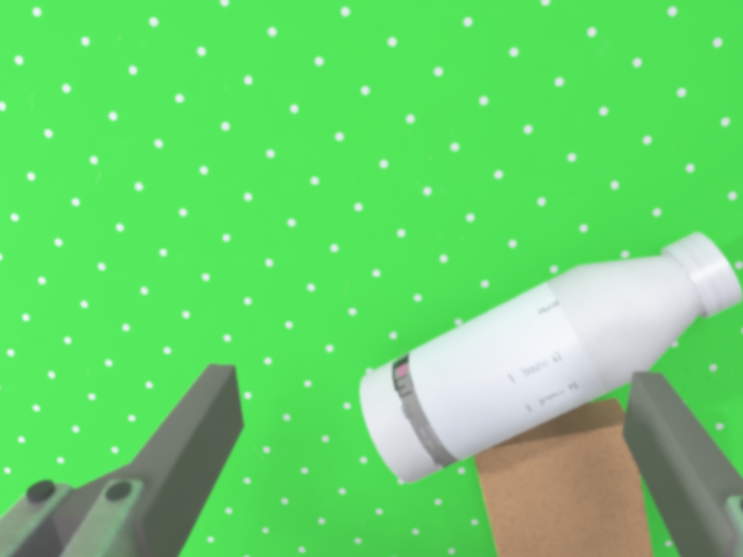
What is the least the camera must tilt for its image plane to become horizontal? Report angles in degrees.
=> Approx. 19°.
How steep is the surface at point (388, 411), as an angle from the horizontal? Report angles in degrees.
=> Approx. 39°.
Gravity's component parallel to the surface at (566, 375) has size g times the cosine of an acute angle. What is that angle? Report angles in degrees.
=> Approx. 89°.
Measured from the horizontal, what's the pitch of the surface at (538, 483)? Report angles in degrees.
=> Approx. 0°.
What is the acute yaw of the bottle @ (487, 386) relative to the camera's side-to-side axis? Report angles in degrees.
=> Approx. 32°.
